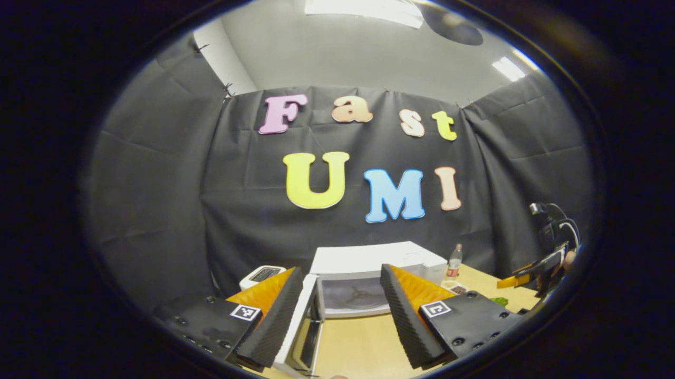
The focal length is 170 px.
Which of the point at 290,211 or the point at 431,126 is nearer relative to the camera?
the point at 290,211

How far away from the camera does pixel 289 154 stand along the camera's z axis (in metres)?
0.872

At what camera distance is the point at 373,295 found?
1.803 ft

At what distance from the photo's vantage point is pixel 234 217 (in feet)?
2.510

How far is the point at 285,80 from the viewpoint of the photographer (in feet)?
6.400

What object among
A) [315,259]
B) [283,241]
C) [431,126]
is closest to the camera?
[315,259]

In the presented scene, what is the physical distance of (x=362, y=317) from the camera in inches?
18.38

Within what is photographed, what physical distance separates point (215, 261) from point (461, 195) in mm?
1602

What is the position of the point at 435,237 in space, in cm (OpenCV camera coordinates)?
(58.4, 30.4, 84.7)

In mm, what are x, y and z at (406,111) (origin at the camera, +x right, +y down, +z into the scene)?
(492, -661, 1004)

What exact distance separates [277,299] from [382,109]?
1.200 metres

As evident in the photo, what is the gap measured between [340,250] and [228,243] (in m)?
0.626

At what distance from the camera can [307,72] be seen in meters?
1.809

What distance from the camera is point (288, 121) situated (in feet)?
3.042

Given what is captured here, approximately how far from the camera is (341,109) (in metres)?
0.962

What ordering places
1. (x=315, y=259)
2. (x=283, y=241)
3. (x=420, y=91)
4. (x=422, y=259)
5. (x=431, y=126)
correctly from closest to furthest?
(x=422, y=259) → (x=315, y=259) → (x=283, y=241) → (x=431, y=126) → (x=420, y=91)

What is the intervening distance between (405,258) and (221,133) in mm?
1211

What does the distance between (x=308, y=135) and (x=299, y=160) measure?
0.192 metres

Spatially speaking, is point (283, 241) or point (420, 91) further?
point (420, 91)

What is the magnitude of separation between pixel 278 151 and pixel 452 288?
1.199 m

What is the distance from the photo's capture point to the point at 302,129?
3.029ft

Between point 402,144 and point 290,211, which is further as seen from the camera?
point 402,144

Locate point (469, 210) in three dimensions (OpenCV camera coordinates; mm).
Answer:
(882, 135, 872)
